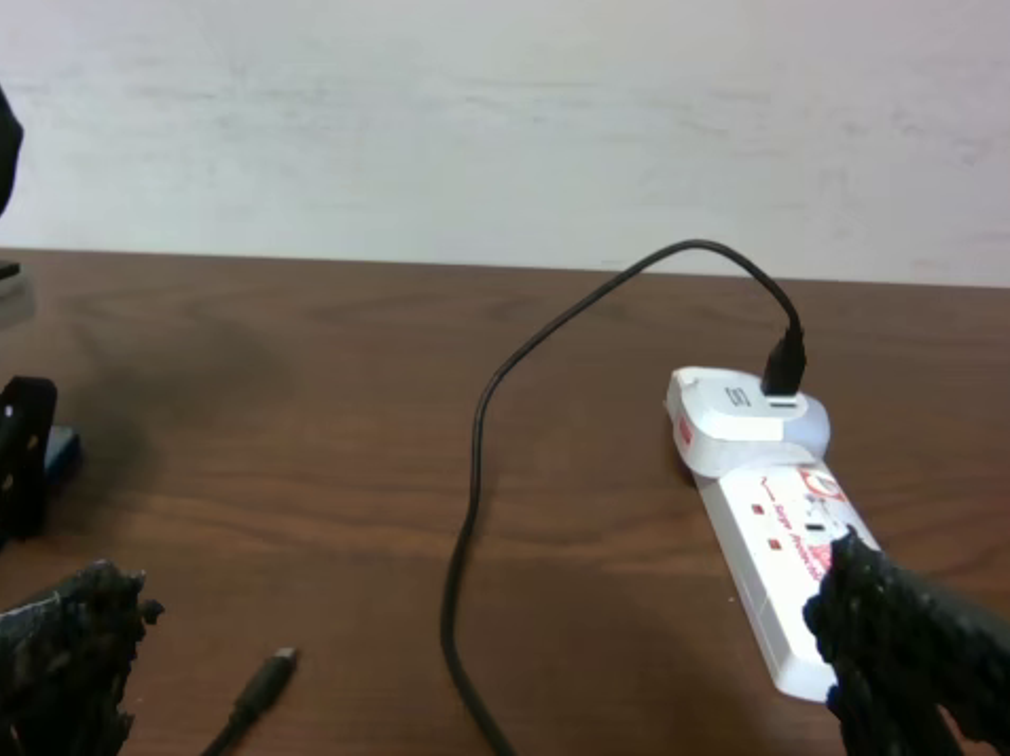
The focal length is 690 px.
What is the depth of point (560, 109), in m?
0.54
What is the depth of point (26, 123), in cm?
56.6
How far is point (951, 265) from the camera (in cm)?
59.5
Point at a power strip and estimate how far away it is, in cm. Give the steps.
Location: (750, 439)
Opposite edges: (722, 546), (846, 496)
Size in pixels = sqrt((846 - 722)^2 + (546 - 496)^2) = 134 px
True size: about 6.1 cm
Depth = focal length * true size / size in pixels = 690 * 6.1 / 134 = 31.4 cm
